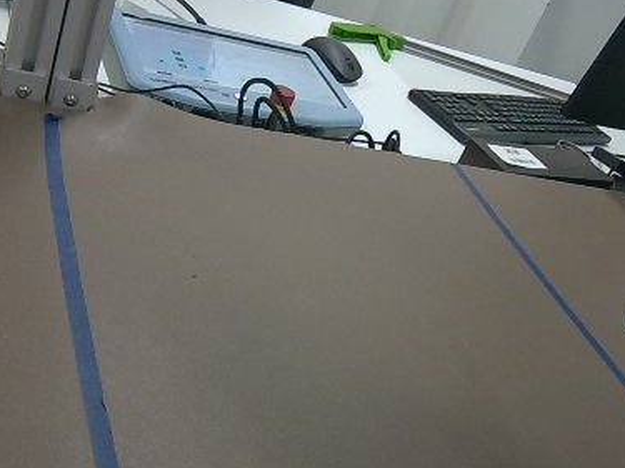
the depth at pixel column 287, row 447?
A: 14.4 cm B: 41.3 cm C: 24.4 cm D: 8.5 cm
B
How far does the camera sit from pixel column 262, row 192?
A: 33.0 cm B: 61.6 cm C: 17.7 cm
B
So how far away from us is pixel column 107, row 130 in this picture?
A: 249.0 cm B: 60.6 cm C: 122.8 cm
B
Of pixel column 389, row 275 and pixel column 234, row 308, which is a longer way from the camera?
A: pixel column 389, row 275 B: pixel column 234, row 308
A
Find the depth of pixel column 362, row 102.
A: 28.3 cm B: 44.9 cm C: 113.4 cm D: 71.4 cm
C
Where along the depth axis is pixel column 217, row 199, counting from the camera?
A: 111.5 cm B: 58.3 cm
B
how far between pixel column 234, row 308 and pixel column 389, row 275
A: 14.2 cm B: 21.7 cm
A
